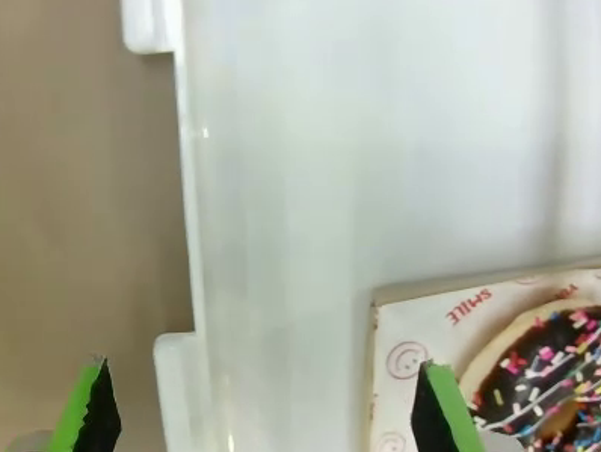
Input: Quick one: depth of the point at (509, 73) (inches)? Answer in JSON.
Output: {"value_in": 7.7}
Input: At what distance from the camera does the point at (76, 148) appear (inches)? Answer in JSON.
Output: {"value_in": 7.5}
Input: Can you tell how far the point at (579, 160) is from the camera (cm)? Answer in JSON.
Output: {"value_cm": 20.9}
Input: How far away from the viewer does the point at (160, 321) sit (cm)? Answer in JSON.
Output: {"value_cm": 21.1}
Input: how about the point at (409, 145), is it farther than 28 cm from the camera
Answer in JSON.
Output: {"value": false}
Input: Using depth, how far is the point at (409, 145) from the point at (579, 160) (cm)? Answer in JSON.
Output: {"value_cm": 7.8}
